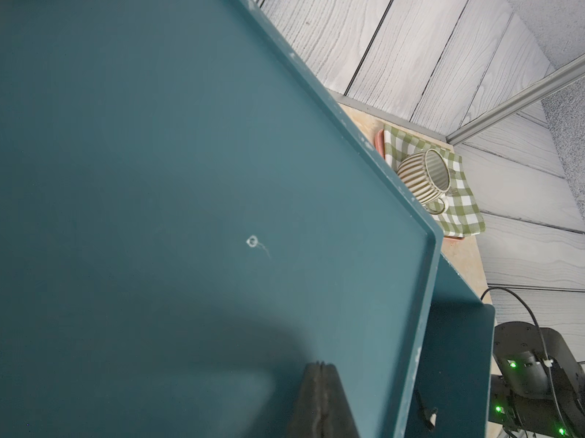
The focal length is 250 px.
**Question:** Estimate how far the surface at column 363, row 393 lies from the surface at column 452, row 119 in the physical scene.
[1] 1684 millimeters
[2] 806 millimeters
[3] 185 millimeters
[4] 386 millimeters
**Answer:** [2] 806 millimeters

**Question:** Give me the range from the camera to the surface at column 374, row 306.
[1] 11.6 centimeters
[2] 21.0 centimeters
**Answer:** [1] 11.6 centimeters

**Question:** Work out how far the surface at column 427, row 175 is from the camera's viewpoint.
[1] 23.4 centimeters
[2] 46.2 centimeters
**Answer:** [2] 46.2 centimeters

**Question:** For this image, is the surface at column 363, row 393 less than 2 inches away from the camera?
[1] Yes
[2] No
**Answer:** [2] No

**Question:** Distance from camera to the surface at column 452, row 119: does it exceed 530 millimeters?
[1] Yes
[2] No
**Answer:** [1] Yes

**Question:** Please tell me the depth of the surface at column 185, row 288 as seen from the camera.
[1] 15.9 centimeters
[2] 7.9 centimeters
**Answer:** [2] 7.9 centimeters

